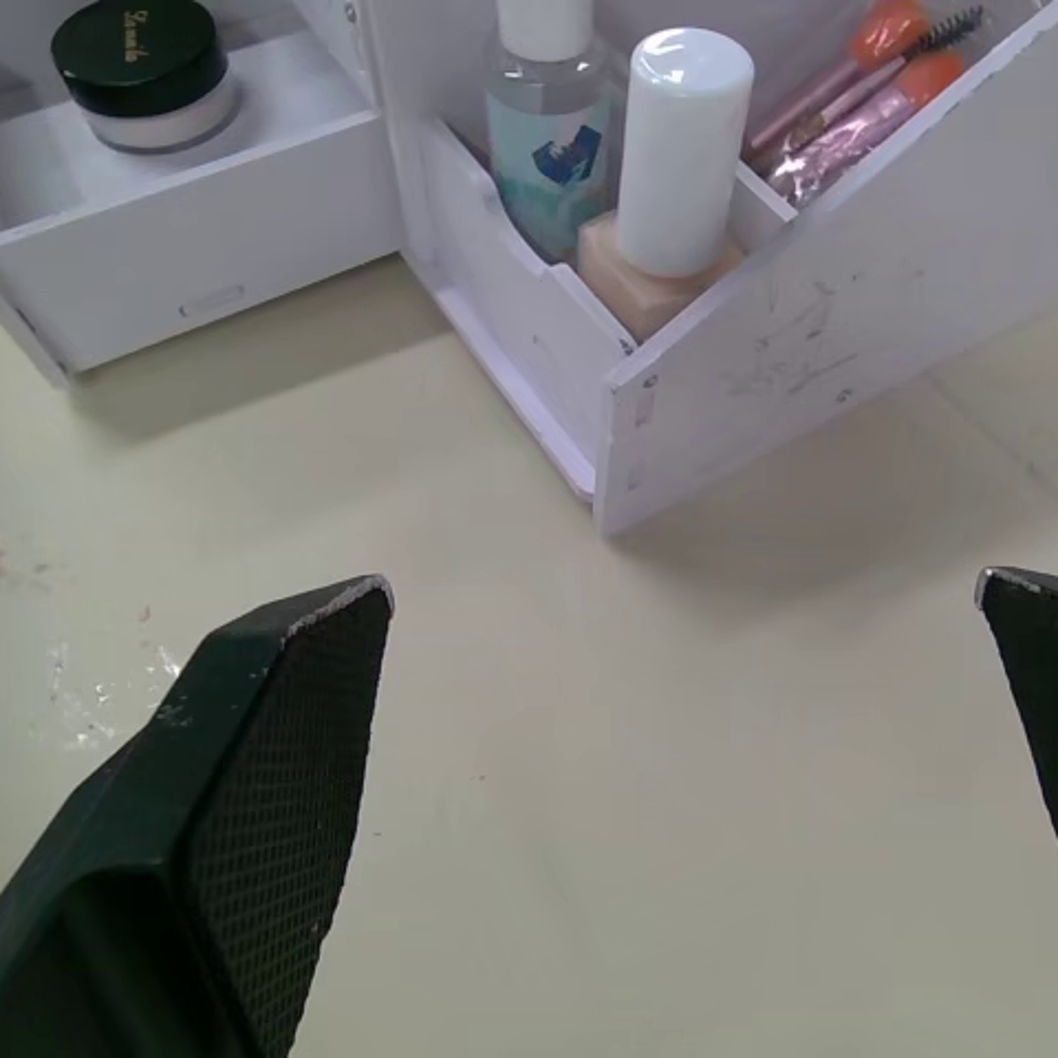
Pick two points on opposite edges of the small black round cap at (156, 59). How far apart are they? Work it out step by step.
Actual size ~ 5.2 cm
Endpoints: (54, 59), (225, 59)
Size in the image = 225 - 54 = 171 px
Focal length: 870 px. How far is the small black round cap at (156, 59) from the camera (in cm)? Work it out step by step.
Distance from the camera = focal length * actual size / size in the image = 870 * 5.2 / 171 = 26.5 cm
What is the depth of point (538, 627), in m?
0.234
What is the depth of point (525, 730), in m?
0.219
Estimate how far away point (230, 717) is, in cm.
6.4
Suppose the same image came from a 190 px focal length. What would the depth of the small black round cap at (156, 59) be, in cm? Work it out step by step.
Distance from the camera = focal length * actual size / size in the image = 190 * 5.2 / 171 = 5.8 cm
